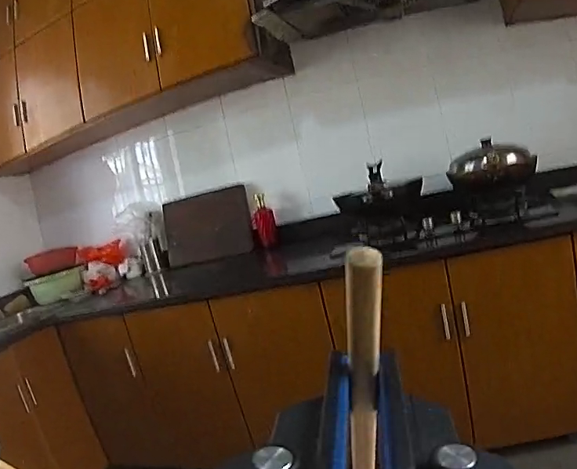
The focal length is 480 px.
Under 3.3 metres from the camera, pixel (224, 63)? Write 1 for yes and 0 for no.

1

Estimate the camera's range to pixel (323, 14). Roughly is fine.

1.6 metres

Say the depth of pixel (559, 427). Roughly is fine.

1.3 metres

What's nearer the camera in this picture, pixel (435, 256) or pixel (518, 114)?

pixel (435, 256)

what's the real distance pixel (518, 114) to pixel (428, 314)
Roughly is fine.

0.9 metres

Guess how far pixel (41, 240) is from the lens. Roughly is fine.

2.5 metres

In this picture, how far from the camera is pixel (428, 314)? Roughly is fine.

1.3 metres

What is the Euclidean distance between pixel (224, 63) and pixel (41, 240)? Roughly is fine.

1.6 metres

